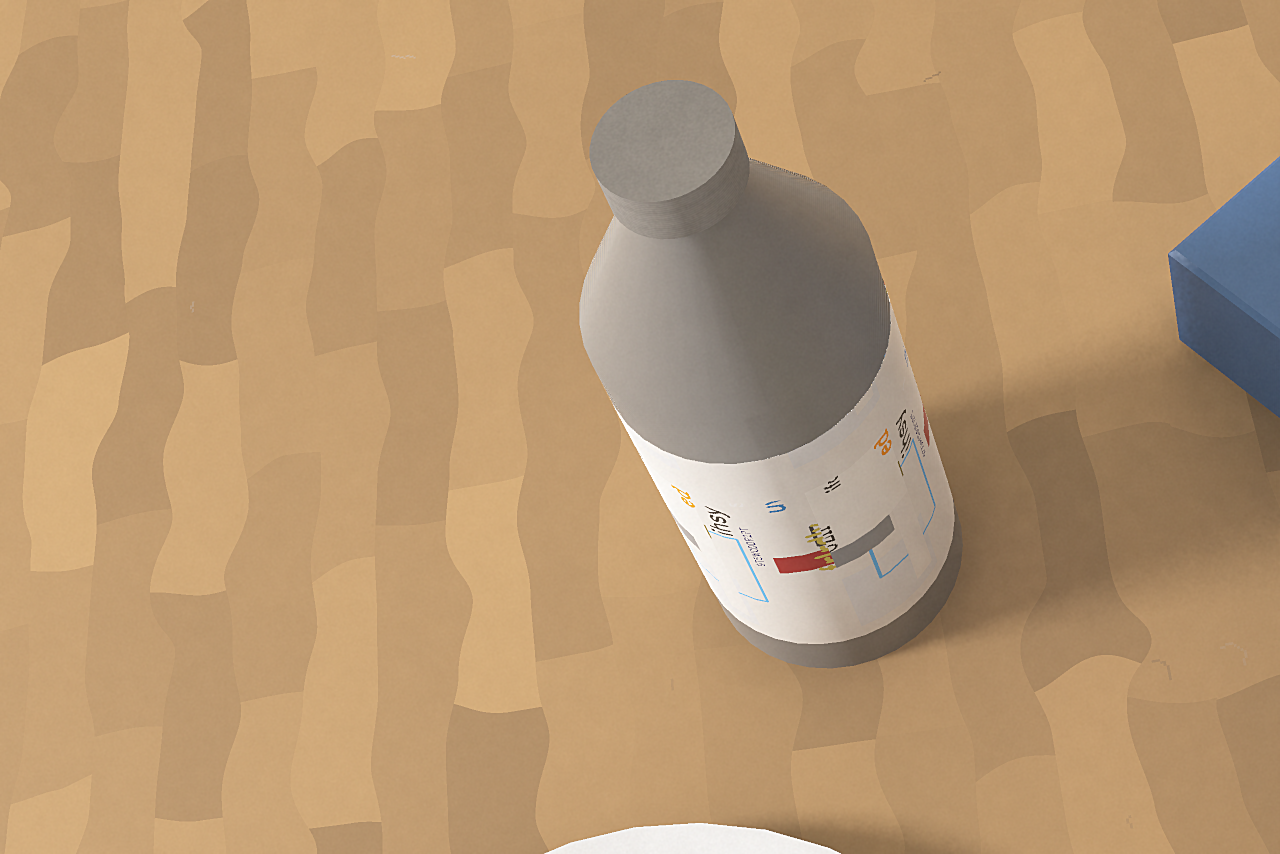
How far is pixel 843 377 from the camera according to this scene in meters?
0.507

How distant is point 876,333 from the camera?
514 millimetres

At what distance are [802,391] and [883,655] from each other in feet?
0.416

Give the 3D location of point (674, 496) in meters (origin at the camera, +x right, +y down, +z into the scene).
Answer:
(0.008, 0.016, 0.549)

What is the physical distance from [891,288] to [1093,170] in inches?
2.58

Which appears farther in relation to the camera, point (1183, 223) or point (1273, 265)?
point (1183, 223)

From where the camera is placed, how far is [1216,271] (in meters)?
0.586

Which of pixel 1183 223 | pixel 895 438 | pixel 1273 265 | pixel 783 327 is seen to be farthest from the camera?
pixel 1183 223

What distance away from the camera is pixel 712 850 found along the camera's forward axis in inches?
22.68

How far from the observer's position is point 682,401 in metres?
0.503

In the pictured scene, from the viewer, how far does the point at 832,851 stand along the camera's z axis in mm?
567

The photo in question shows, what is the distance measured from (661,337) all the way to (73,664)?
0.254m

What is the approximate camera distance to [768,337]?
49.4 centimetres

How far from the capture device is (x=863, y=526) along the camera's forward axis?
553mm

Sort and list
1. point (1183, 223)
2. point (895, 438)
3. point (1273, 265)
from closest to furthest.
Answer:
1. point (895, 438)
2. point (1273, 265)
3. point (1183, 223)

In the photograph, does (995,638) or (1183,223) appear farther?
(1183,223)

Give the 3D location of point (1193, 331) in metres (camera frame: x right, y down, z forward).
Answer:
(0.143, -0.025, 0.616)

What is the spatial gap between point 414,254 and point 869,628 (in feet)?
0.659

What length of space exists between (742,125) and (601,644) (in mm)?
170

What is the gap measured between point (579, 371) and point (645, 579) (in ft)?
0.234

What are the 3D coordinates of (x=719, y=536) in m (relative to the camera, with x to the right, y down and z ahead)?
(0.019, 0.026, 0.554)

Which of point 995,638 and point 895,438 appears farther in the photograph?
point 995,638

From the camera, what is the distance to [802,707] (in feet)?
1.984
